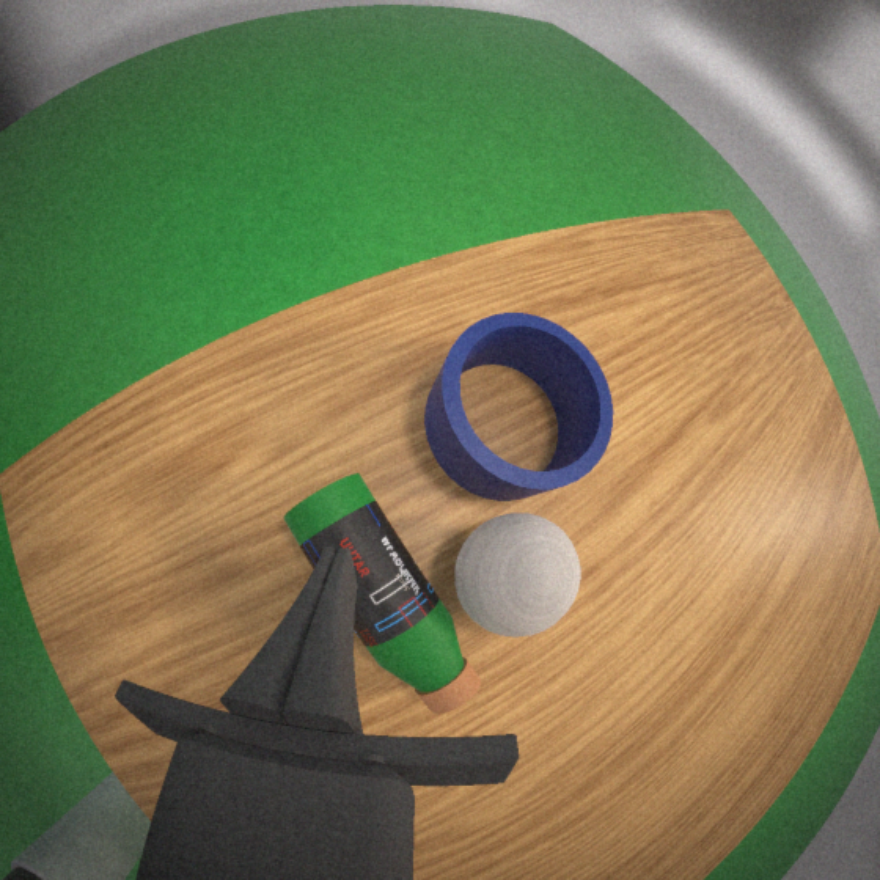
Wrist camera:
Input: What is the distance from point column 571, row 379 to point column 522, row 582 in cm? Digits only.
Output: 11.9
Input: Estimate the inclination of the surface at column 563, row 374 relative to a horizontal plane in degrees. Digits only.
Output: 90
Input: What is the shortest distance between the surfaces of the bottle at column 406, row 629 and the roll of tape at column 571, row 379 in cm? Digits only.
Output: 4.2
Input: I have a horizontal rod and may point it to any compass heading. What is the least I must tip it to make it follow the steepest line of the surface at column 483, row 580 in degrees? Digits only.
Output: 52
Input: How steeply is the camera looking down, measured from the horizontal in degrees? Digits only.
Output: 71
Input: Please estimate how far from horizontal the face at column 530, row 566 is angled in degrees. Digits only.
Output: 17
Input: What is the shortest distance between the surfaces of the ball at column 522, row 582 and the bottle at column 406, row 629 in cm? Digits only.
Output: 0.7
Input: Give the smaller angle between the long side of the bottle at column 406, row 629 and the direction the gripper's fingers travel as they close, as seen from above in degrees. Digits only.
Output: 57
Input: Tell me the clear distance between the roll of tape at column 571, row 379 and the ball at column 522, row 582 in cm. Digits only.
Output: 1.0
